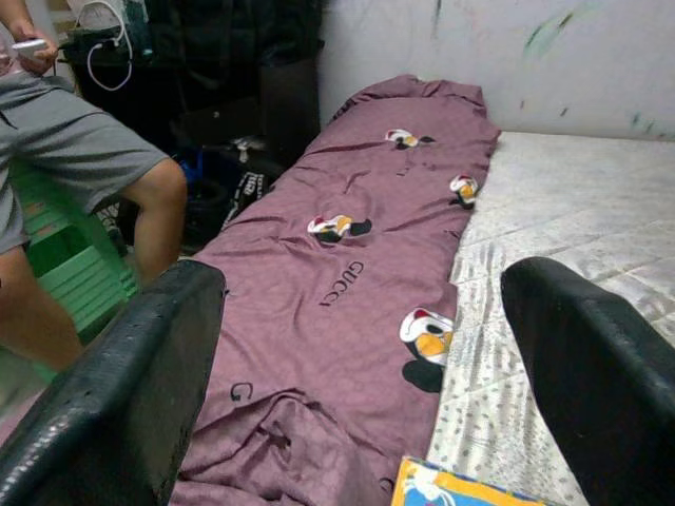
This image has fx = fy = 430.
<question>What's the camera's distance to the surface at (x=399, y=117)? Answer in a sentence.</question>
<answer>From the lens, the surface at (x=399, y=117) is about 1227 millimeters away.</answer>
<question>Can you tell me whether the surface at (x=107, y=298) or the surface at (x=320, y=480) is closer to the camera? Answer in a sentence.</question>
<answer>Of the surface at (x=107, y=298) and the surface at (x=320, y=480), the shallower in depth is the surface at (x=320, y=480).</answer>
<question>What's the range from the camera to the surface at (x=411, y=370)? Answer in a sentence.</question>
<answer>In this image, the depth of the surface at (x=411, y=370) is roughly 523 millimeters.</answer>
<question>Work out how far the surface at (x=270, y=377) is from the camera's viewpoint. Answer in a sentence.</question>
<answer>Along the camera's viewing axis, the surface at (x=270, y=377) is 518 millimeters out.</answer>
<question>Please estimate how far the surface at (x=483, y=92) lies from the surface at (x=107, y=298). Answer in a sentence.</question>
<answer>The distance from the surface at (x=483, y=92) to the surface at (x=107, y=298) is 1209 millimeters.</answer>
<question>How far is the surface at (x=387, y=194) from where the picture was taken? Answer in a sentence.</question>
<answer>The distance between the lens and the surface at (x=387, y=194) is 916 millimeters.</answer>
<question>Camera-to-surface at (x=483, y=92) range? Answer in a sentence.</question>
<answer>In this image, the depth of the surface at (x=483, y=92) is roughly 1299 millimeters.</answer>
